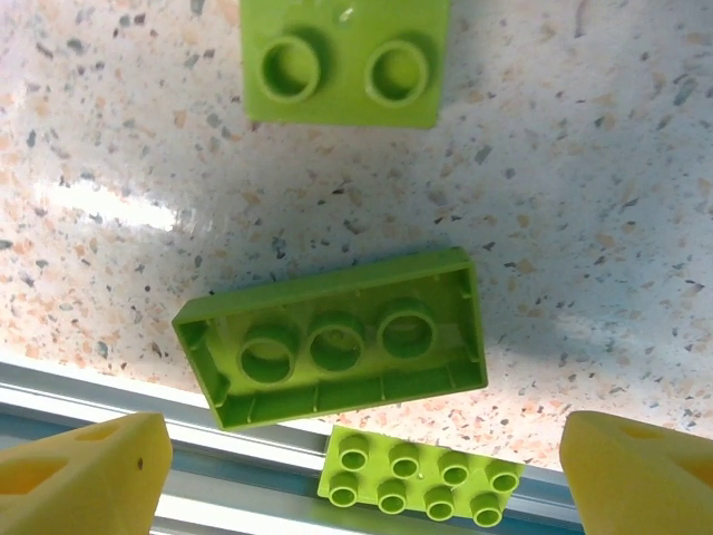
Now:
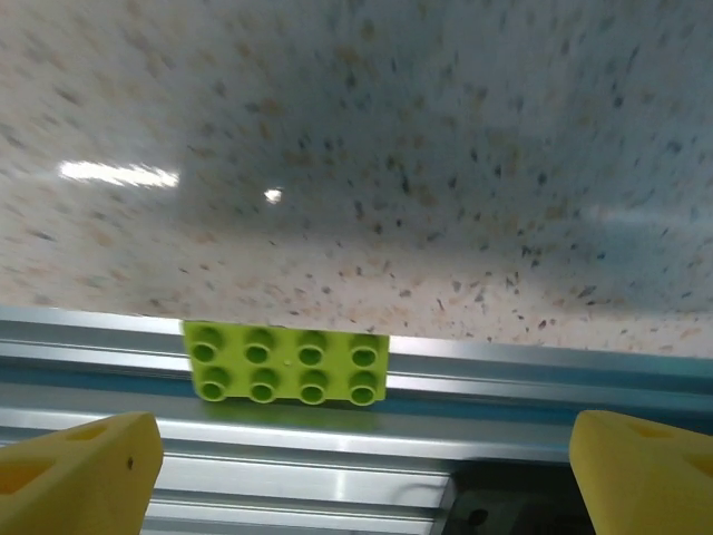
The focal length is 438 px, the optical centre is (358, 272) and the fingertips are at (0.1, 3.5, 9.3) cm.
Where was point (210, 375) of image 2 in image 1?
[340, 478]
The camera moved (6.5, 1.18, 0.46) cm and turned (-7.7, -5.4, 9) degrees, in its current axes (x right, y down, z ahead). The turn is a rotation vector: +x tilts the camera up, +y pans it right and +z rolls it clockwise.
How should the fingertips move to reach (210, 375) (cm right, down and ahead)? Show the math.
In image 1: (340, 478)
Lens distortion: small
Without the rotation = (340, 478) rotated by (7.7, 5.4, -9) degrees = (408, 408)
Parallax in x = 408 - 210 = 198 px
Pixels from centre = 408 - 358 = 50 px
Depth = (focal length * move right - pixels from centre * move ahead) / parallax = (438 * 6.5 - 50 * 0.46) / 198 = (2847 - 23) / 198 = 2824 / 198 = 14.3 cm
Right of the camera = (x - centre x) * depth / focal length = (210 - 358) * 14.3 / 438 = -4.8 cm
Down from the camera = (y - centre y) * depth / focal length = (375 - 272) * 14.3 / 438 = 3.4 cm
Offset = (right, down, depth) - fingertips = (-4.8, 3.4, 14.3) - (0.1, 3.5, 9.3) = (-4.9, -0.1, 5.0) cm
Would the fingertips close on that exact spot? no
